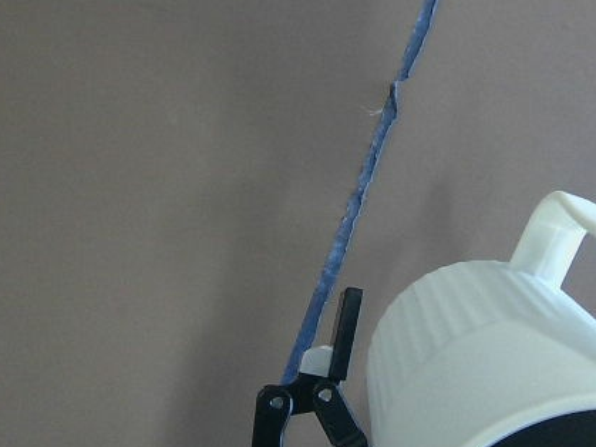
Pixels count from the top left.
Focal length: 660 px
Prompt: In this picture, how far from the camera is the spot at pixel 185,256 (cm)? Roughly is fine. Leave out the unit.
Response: 39

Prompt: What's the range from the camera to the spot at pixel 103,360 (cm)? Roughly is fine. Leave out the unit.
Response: 40

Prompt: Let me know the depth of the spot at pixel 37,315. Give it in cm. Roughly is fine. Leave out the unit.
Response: 39

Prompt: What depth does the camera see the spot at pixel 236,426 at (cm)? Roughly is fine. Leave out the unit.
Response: 40

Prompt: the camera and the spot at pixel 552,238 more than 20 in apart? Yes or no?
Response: No.

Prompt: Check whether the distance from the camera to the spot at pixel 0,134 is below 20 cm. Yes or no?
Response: No.

